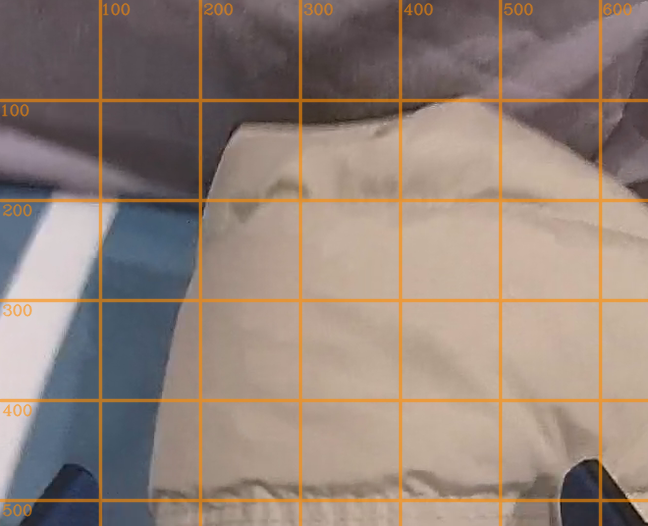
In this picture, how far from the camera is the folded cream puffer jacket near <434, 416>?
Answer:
I'd say 4.4 inches.
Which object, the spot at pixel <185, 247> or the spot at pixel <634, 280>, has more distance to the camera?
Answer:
It's the spot at pixel <185, 247>.
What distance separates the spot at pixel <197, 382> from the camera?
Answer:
It's 5.0 inches away.
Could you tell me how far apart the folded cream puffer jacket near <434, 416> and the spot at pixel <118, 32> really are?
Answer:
Approximately 6.1 inches.
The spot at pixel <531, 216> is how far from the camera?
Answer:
About 5.6 inches from the camera.
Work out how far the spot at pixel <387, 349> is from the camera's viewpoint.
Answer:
That's 4.8 inches.
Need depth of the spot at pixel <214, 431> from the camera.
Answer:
About 4.6 inches from the camera.
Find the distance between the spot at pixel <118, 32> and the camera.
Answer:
About 7.1 inches.
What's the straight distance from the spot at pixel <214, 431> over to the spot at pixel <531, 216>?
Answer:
~3.5 inches
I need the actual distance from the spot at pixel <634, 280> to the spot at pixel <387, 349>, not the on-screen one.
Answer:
~2.7 inches
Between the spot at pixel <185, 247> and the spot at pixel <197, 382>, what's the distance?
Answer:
My estimate is 5.2 inches.
